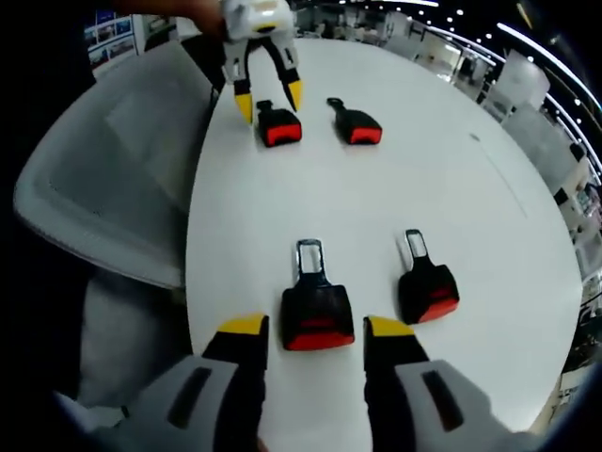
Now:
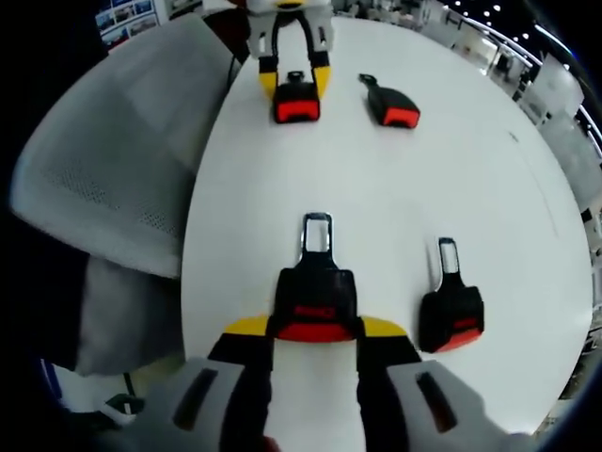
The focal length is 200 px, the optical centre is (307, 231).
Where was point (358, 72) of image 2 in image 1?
[327, 97]
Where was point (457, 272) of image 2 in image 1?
[426, 255]
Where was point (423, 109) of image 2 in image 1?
[385, 127]
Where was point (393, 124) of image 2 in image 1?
[360, 142]
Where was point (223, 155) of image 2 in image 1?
[213, 178]
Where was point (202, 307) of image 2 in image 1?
[208, 312]
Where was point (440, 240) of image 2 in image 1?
[407, 232]
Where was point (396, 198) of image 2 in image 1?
[366, 204]
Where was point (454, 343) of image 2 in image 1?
[433, 311]
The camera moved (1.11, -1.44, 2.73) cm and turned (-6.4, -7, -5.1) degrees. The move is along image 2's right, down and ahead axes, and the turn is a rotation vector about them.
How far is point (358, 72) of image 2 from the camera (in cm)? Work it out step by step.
Match in image 1: (327, 97)
Lens distortion: too large to triangulate
Depth ≈ 25.9 cm
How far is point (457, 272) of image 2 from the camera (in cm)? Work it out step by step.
Match in image 1: (426, 255)
Lens distortion: too large to triangulate
Depth ≈ 12.1 cm
